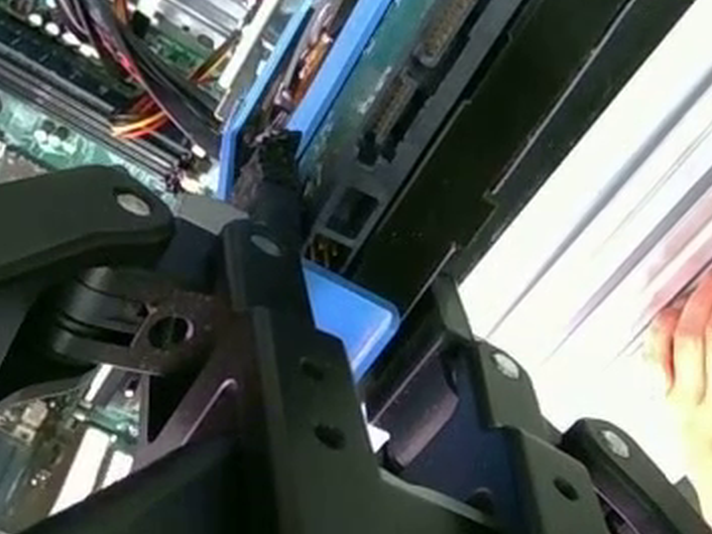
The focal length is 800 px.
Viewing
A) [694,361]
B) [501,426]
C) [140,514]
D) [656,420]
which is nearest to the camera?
[140,514]

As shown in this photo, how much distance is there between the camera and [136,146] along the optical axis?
15.99 inches

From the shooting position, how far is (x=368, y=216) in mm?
143

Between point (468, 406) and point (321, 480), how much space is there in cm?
4.8

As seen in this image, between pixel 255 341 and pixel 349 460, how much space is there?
18mm

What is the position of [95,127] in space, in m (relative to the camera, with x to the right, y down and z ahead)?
(-0.134, -0.072, 0.404)

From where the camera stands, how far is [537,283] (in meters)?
0.476

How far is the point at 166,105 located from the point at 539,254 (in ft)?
0.771

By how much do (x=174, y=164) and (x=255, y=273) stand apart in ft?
1.039

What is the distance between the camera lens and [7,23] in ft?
1.244

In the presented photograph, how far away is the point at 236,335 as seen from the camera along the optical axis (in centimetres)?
9.6

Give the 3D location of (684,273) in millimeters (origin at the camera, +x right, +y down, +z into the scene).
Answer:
(186, 4, 475)

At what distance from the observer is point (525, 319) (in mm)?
488

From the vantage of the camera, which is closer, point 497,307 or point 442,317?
point 442,317

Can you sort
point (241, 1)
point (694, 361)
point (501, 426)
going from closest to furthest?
point (501, 426), point (241, 1), point (694, 361)

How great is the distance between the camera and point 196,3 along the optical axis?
395 mm

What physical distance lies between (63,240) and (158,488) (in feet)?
0.112

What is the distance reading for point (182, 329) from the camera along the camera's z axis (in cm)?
10.9

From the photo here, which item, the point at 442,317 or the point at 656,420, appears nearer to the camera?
the point at 442,317

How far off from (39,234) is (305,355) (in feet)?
0.112

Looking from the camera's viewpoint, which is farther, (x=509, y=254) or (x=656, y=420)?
(x=656, y=420)

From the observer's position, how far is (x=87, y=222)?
0.097 m

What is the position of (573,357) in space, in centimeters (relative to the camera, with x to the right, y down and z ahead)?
(13.1, 5.5, 50.1)
